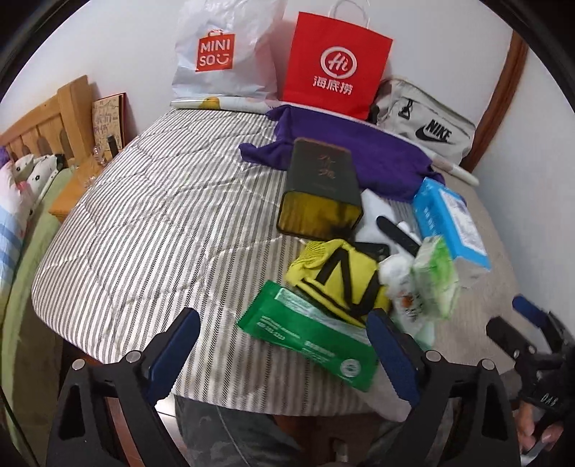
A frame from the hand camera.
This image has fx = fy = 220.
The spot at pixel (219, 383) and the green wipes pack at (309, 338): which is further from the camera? The green wipes pack at (309, 338).
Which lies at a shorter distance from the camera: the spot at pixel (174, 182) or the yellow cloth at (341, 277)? The yellow cloth at (341, 277).
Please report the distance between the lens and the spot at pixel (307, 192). Around 19.5 cm.
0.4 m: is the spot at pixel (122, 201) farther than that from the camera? No.
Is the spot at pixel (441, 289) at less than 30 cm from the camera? Yes.
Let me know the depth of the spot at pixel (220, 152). Around 32.1 cm.
